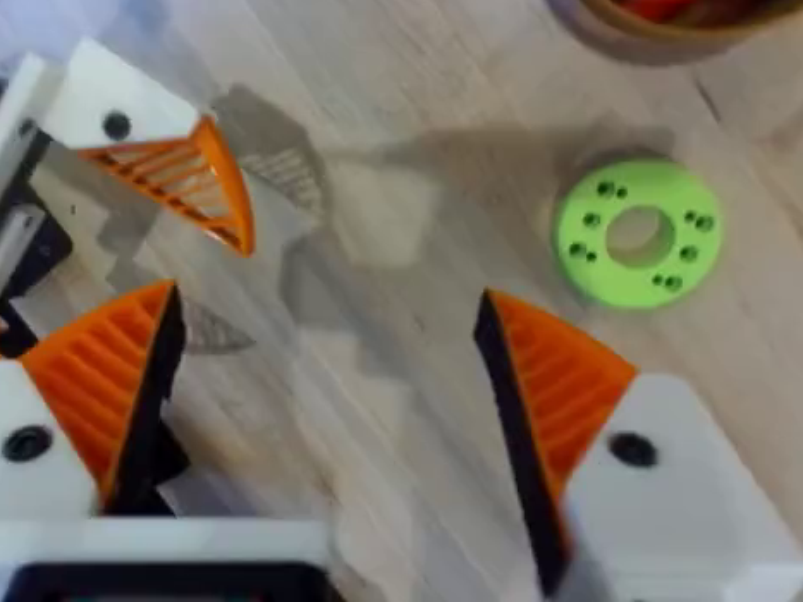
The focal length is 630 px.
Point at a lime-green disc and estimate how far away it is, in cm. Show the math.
Position in the image: (633, 277)
Opposite edges: (637, 160), (637, 307)
Size in pixels = 307 - 160 = 147 px
Actual size ~ 8.5 cm
Distance = focal length * actual size / size in pixels = 630 * 8.5 / 147 = 36.4 cm
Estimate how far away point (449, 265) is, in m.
0.40
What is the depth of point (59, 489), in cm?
11.2
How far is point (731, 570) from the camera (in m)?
0.10
